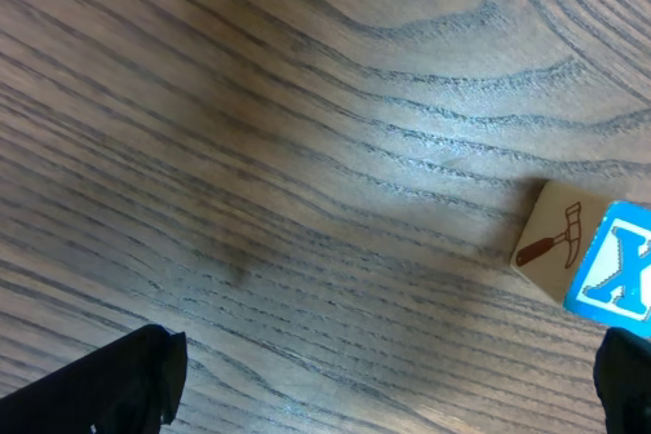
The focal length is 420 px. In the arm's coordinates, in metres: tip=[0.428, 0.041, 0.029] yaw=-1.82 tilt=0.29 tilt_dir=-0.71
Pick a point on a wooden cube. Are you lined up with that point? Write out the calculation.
Wooden cube: pixel (603, 253)
Going straight down, the gripper lands at: (356, 288)
Gap right in the image ≈ 0.059 m
Gap up in the image ≈ 0.019 m
Image right, in the arm's axes = (cos(yaw), sin(yaw)) = (cos(-1.82), sin(-1.82)) = (-0.247, -0.969)
Image up, in the arm's axes = (-sin(yaw), cos(yaw)) = (0.969, -0.247)
Move = gap right × image right + gap up × image up = 0.059 × (-0.247, -0.969) + 0.019 × (0.969, -0.247) = (0.004, -0.062) m
New position = tip + move = (0.428, 0.041) + (0.004, -0.062) = (0.432, -0.021) m
Distance to move = √(0.004² + (-0.062)²) = 0.062 m
Lined up (within 0.02 m)? 0.062 ≥ 0.02, so no
